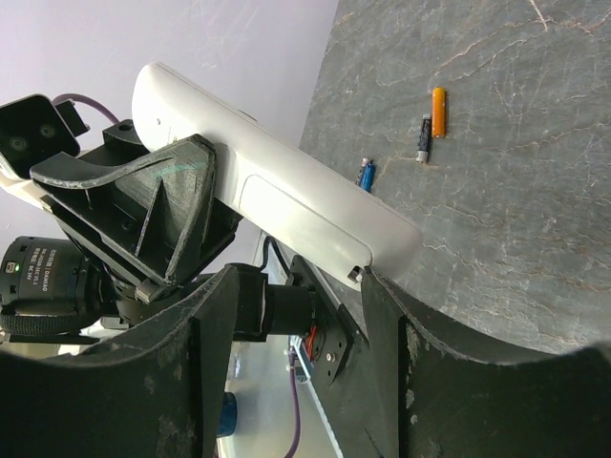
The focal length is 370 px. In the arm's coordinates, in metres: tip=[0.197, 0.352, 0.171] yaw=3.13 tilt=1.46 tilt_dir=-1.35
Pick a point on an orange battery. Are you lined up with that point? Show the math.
Orange battery: pixel (437, 116)
Going straight down, the gripper lands at: (555, 307)
Error right in the image ≈ -0.043 m
Error up in the image ≈ 0.170 m
Image right, in the arm's axes = (cos(yaw), sin(yaw)) = (cos(3.13), sin(3.13)) = (-1.000, 0.012)
Image up, in the arm's axes = (-sin(yaw), cos(yaw)) = (-0.012, -1.000)
Move = error right * image right + error up * image up = -0.043 * (-1.000, 0.012) + 0.170 * (-0.012, -1.000) = (0.041, -0.171) m
Target = tip + move = (0.197, 0.352) + (0.041, -0.171) = (0.238, 0.181) m
Distance to move = sqrt(0.041^2 + (-0.171)^2) = 0.176 m
Lined up (within 0.02 m)? 0.176 >= 0.02, so no
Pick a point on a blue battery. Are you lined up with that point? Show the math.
Blue battery: pixel (369, 169)
Going straight down, the gripper lands at: (555, 307)
Error right in the image ≈ -0.148 m
Error up in the image ≈ 0.183 m
Image right, in the arm's axes = (cos(yaw), sin(yaw)) = (cos(3.13), sin(3.13)) = (-1.000, 0.012)
Image up, in the arm's axes = (-sin(yaw), cos(yaw)) = (-0.012, -1.000)
Move = error right * image right + error up * image up = -0.148 * (-1.000, 0.012) + 0.183 * (-0.012, -1.000) = (0.146, -0.185) m
Target = tip + move = (0.197, 0.352) + (0.146, -0.185) = (0.343, 0.167) m
Distance to move = sqrt(0.146^2 + (-0.185)^2) = 0.236 m
Lined up (within 0.02 m)? 0.236 >= 0.02, so no
